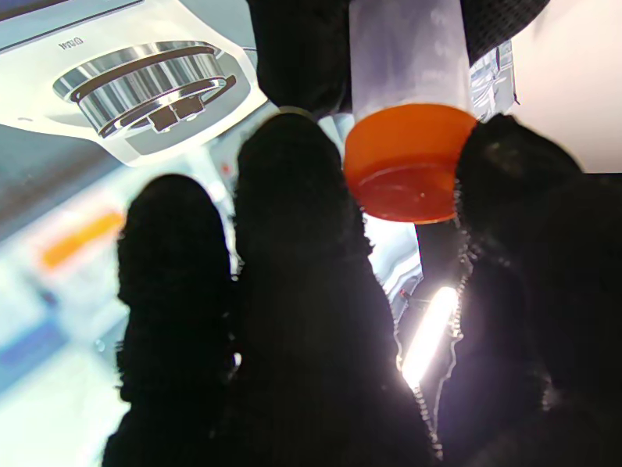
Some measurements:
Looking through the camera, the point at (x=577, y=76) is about 295 centimeters away.
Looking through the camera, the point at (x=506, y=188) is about 8 centimeters away.
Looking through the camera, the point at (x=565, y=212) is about 6 centimeters away.
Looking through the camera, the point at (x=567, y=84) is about 303 centimeters away.
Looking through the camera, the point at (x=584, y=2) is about 274 centimeters away.
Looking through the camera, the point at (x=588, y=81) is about 292 centimeters away.
